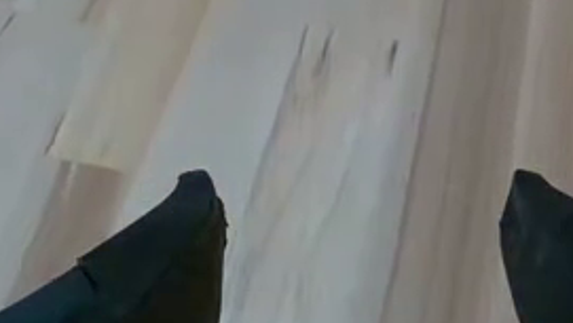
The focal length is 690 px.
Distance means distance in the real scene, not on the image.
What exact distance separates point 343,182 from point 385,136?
0.024 m

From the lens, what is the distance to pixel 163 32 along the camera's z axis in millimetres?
285

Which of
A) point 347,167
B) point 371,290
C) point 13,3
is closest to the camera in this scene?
point 371,290

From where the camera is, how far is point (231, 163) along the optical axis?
254 mm

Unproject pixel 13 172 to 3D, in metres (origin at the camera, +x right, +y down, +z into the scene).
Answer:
(-0.104, 0.004, 0.263)

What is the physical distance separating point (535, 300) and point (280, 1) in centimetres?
21.3

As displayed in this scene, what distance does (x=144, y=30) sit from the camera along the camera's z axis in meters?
0.287

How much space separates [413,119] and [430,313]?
0.071 metres

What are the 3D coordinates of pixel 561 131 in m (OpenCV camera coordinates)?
(0.099, -0.011, 0.243)

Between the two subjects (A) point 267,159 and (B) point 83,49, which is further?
(B) point 83,49

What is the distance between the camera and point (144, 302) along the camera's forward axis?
0.227 feet

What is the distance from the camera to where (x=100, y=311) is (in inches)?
2.60

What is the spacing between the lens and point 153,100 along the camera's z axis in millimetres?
270

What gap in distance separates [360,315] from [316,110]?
0.078 m

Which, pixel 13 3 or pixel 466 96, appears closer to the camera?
pixel 466 96

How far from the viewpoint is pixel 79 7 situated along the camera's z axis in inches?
11.67

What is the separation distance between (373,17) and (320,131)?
0.056 metres

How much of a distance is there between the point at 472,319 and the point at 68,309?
175 mm

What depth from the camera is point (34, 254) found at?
0.809ft

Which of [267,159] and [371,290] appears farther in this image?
[267,159]

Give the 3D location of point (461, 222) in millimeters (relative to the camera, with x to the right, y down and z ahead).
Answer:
(59, 20, 233)

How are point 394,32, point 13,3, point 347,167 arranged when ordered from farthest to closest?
1. point 13,3
2. point 394,32
3. point 347,167

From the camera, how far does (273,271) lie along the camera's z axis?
23.4cm
